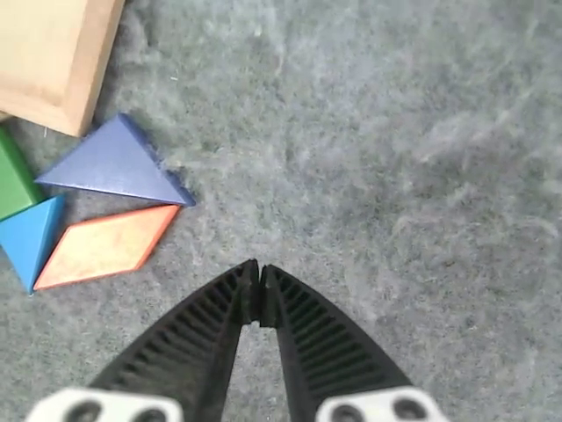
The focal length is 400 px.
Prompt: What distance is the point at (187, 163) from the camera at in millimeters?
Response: 181 millimetres

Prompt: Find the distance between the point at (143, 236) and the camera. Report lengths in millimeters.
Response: 178 millimetres

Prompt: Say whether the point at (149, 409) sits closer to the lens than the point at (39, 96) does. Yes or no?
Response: Yes

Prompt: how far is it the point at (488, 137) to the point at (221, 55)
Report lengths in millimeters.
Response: 125 millimetres

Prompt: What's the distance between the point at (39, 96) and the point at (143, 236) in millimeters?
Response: 73 millimetres

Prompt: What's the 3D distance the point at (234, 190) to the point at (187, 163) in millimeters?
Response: 25 millimetres

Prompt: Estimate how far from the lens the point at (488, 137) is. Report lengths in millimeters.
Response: 182 millimetres

